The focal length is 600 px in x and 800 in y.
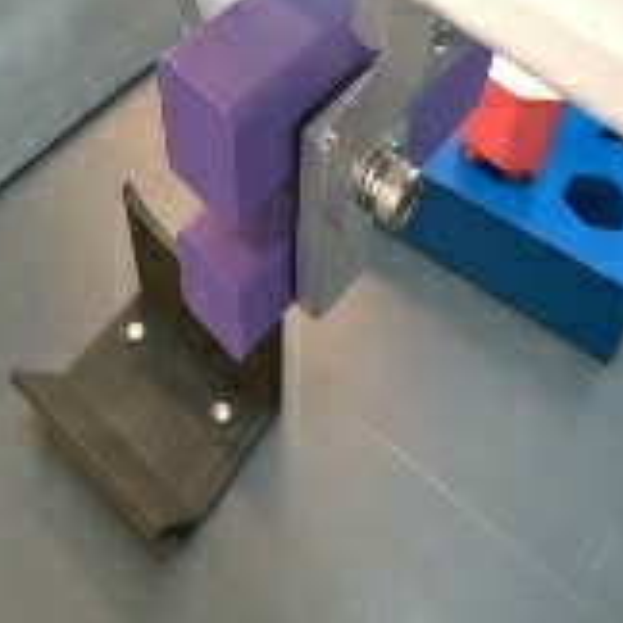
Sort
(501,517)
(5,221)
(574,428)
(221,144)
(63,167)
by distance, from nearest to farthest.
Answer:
(221,144), (501,517), (574,428), (5,221), (63,167)

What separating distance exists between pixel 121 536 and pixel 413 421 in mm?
181

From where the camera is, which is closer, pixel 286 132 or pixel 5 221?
pixel 286 132

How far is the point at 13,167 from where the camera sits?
1.521 ft

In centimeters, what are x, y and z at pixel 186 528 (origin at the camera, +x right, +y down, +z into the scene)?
(-7.0, 9.2, 32.9)

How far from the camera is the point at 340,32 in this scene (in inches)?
4.66

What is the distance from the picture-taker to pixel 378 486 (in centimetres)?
35.0

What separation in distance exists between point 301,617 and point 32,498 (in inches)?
6.44

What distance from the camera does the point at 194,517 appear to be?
1.059 feet

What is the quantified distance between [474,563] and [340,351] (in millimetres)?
128

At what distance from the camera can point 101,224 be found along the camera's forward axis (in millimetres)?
447

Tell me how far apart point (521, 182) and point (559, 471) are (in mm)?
144

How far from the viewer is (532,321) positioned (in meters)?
0.420

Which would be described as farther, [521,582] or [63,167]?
[63,167]

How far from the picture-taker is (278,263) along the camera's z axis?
135 mm

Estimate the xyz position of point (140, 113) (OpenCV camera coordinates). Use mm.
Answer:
(-149, -129, 516)

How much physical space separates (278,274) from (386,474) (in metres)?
0.237

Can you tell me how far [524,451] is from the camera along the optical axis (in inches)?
14.48

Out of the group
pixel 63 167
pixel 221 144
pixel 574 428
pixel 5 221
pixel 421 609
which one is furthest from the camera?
pixel 63 167

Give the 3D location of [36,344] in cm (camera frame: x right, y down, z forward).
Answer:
(-18.5, 1.6, 38.8)

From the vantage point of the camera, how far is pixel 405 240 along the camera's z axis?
0.450 metres

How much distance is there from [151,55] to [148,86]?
25mm

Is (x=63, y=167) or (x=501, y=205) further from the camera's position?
(x=63, y=167)
